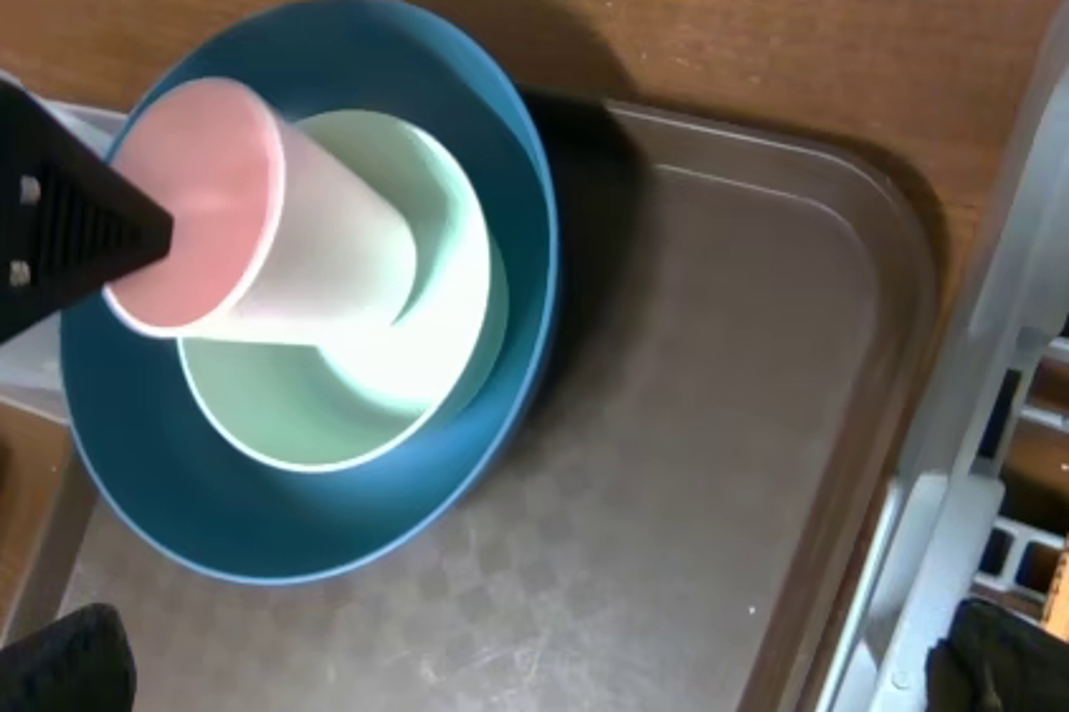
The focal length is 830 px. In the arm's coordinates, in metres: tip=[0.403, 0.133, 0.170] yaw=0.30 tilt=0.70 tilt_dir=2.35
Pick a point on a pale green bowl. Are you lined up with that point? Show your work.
Pale green bowl: at (315, 406)
Where the gripper would land if lowered vertically: (726, 579)
Error right in the picture ≈ -0.139 m
Error up in the picture ≈ 0.058 m
Picture right, in the arm's axes = (cos(yaw), sin(yaw)) = (cos(0.30), sin(0.30)) = (0.955, 0.296)
Picture up, in the arm's axes = (-sin(yaw), cos(yaw)) = (-0.296, 0.955)
Move = error right × picture right + error up × picture up = -0.139 × (0.955, 0.296) + 0.058 × (-0.296, 0.955) = (-0.150, 0.014) m
Goal = tip + move = (0.403, 0.133) + (-0.150, 0.014) = (0.253, 0.147) m
Distance to move = √((-0.150)² + 0.014²) = 0.151 m
Lined up (within 0.02 m)? 0.151 ≥ 0.02, so no
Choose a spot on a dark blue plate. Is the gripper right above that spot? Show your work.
Dark blue plate: at (259, 525)
Where the gripper would land if lowered vertically: (726, 579)
Error right in the picture ≈ -0.159 m
Error up in the picture ≈ 0.016 m
Picture right, in the arm's axes = (cos(yaw), sin(yaw)) = (cos(0.30), sin(0.30)) = (0.955, 0.296)
Picture up, in the arm's axes = (-sin(yaw), cos(yaw)) = (-0.296, 0.955)
Move = error right × picture right + error up × picture up = -0.159 × (0.955, 0.296) + 0.016 × (-0.296, 0.955) = (-0.157, -0.032) m
Goal = tip + move = (0.403, 0.133) + (-0.157, -0.032) = (0.246, 0.101) m
Distance to move = √((-0.157)² + (-0.032)²) = 0.160 m
Lined up (within 0.02 m)? 0.160 ≥ 0.02, so no
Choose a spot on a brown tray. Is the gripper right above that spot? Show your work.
Brown tray: at (553, 677)
Where the gripper would land if lowered vertically: (726, 579)
Error right in the picture ≈ -0.057 m
Error up in the picture ≈ -0.034 m
Picture right, in the arm's axes = (cos(yaw), sin(yaw)) = (cos(0.30), sin(0.30)) = (0.955, 0.296)
Picture up, in the arm's axes = (-sin(yaw), cos(yaw)) = (-0.296, 0.955)
Move = error right × picture right + error up × picture up = -0.057 × (0.955, 0.296) + (-0.034) × (-0.296, 0.955) = (-0.044, -0.049) m
Goal = tip + move = (0.403, 0.133) + (-0.044, -0.049) = (0.359, 0.084) m
Distance to move = √((-0.044)² + (-0.049)²) = 0.066 m
Lined up (within 0.02 m)? 0.066 ≥ 0.02, so no
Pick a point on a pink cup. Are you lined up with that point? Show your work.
Pink cup: at (287, 264)
Where the gripper would land if lowered vertically: (726, 579)
Error right in the picture ≈ -0.105 m
Error up in the picture ≈ 0.088 m
Picture right, in the arm's axes = (cos(yaw), sin(yaw)) = (cos(0.30), sin(0.30)) = (0.955, 0.296)
Picture up, in the arm's axes = (-sin(yaw), cos(yaw)) = (-0.296, 0.955)
Move = error right × picture right + error up × picture up = -0.105 × (0.955, 0.296) + 0.088 × (-0.296, 0.955) = (-0.126, 0.053) m
Goal = tip + move = (0.403, 0.133) + (-0.126, 0.053) = (0.277, 0.186) m
Distance to move = √((-0.126)² + 0.053²) = 0.137 m
Lined up (within 0.02 m)? 0.137 ≥ 0.02, so no
